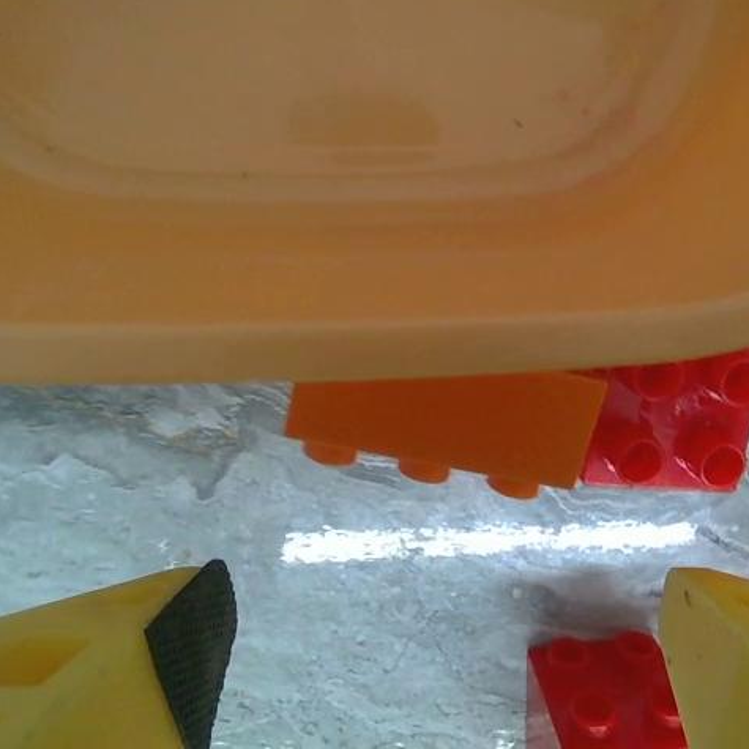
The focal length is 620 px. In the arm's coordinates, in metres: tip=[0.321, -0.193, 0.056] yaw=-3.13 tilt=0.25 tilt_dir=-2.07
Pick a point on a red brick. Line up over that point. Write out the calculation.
Red brick: pixel (678, 418)
Where the gripper would land: (418, 491)
Offset right in the image ≈ 0.046 m
Offset up in the image ≈ 0.020 m
Image right, in the arm's axes = (cos(yaw), sin(yaw)) = (cos(-3.13), sin(-3.13)) = (-1.000, -0.012)
Image up, in the arm's axes = (-sin(yaw), cos(yaw)) = (0.012, -1.000)
Move = offset right × image right + offset up × image up = 0.046 × (-1.000, -0.012) + 0.020 × (0.012, -1.000) = (-0.046, -0.021) m
New position = tip + move = (0.321, -0.193) + (-0.046, -0.021) = (0.275, -0.214) m
Distance to move = √((-0.046)² + (-0.021)²) = 0.051 m
Lined up before moving (within 0.02 m)? 0.051 ≥ 0.02, so no
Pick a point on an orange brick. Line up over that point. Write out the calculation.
Orange brick: pixel (450, 426)
Where the gripper would land: (418, 491)
Offset right in the image ≈ 0.002 m
Offset up in the image ≈ 0.025 m
Image right, in the arm's axes = (cos(yaw), sin(yaw)) = (cos(-3.13), sin(-3.13)) = (-1.000, -0.012)
Image up, in the arm's axes = (-sin(yaw), cos(yaw)) = (0.012, -1.000)
Move = offset right × image right + offset up × image up = 0.002 × (-1.000, -0.012) + 0.025 × (0.012, -1.000) = (-0.002, -0.025) m
New position = tip + move = (0.321, -0.193) + (-0.002, -0.025) = (0.319, -0.218) m
Distance to move = √((-0.002)² + (-0.025)²) = 0.025 m
Lined up before moving (within 0.02 m)? 0.025 ≥ 0.02, so no
